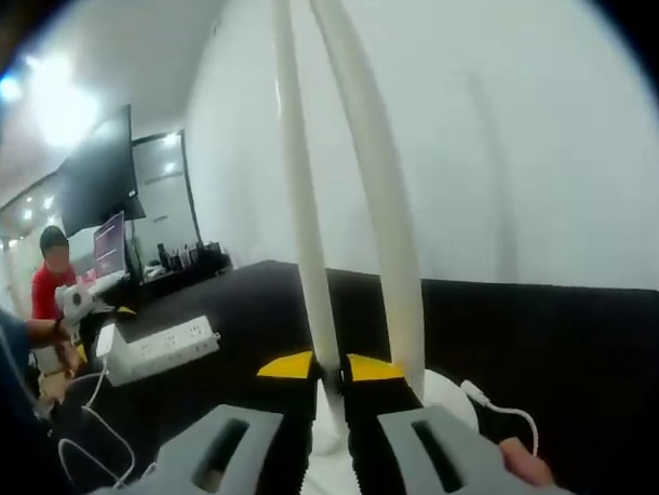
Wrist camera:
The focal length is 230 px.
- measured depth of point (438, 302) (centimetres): 28.9
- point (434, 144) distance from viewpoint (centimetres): 29.9
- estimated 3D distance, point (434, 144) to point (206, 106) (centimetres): 149.9
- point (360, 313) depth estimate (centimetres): 31.5
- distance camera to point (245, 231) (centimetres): 104.0
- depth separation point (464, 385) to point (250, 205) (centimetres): 77.8
